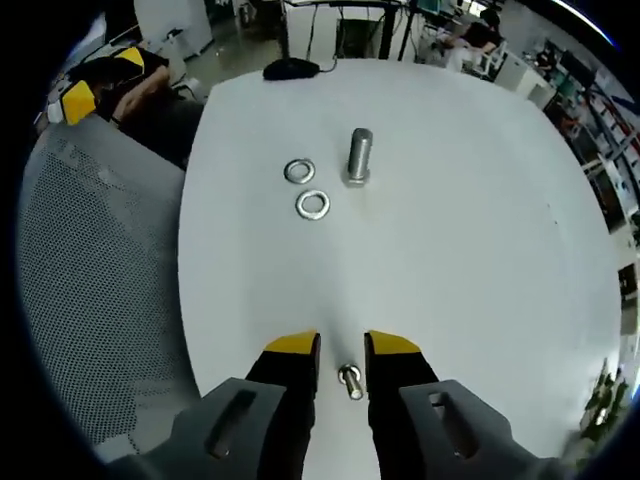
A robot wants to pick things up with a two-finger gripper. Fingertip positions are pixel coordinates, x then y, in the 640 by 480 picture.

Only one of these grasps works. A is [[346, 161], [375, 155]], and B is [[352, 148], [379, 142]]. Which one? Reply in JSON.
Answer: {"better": "A", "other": "finger_hits_object"}

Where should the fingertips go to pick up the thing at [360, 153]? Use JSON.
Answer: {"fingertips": [[338, 153], [379, 161]]}

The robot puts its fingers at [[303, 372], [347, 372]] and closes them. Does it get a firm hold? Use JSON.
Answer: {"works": false, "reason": "finger_hits_object"}

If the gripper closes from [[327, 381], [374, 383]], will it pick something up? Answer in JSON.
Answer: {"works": true}

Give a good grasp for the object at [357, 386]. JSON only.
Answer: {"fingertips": [[328, 381], [373, 379]]}

